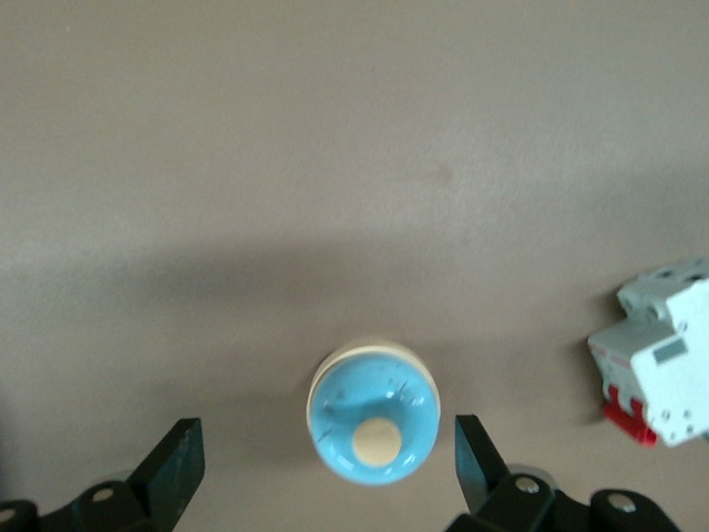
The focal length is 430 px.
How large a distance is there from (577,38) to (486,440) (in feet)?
0.62

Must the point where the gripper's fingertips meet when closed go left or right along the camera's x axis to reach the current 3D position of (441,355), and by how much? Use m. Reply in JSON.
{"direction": "right", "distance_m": 0.053}

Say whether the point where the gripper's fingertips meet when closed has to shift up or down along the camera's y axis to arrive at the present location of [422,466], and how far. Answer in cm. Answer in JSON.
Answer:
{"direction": "down", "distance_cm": 4.2}

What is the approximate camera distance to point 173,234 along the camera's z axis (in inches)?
8.21

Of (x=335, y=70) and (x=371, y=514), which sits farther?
(x=371, y=514)

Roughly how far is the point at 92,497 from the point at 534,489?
0.10 m

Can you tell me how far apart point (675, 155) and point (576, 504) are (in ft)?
0.60

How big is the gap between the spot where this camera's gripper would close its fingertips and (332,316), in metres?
0.06

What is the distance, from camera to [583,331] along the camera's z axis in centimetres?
21.3

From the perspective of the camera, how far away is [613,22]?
7.92 inches

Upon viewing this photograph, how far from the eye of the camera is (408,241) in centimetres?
21.0

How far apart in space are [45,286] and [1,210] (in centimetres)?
4.2

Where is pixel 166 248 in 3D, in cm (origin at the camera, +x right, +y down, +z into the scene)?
(-9.3, -0.9, 20.9)

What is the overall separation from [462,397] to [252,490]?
119mm

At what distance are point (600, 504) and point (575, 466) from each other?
0.15m

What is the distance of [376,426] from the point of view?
0.587ft

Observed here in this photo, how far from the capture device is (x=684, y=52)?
203 mm

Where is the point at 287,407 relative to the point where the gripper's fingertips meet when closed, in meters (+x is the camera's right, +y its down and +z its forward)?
(-0.024, 0.011, 0.053)

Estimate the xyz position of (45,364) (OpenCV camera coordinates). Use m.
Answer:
(-0.156, 0.048, 0.213)

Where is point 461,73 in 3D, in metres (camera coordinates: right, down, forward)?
(0.050, -0.092, 0.203)

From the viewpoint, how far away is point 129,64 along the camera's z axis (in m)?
0.20

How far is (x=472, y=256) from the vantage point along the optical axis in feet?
0.69

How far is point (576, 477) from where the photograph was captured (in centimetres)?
22.0
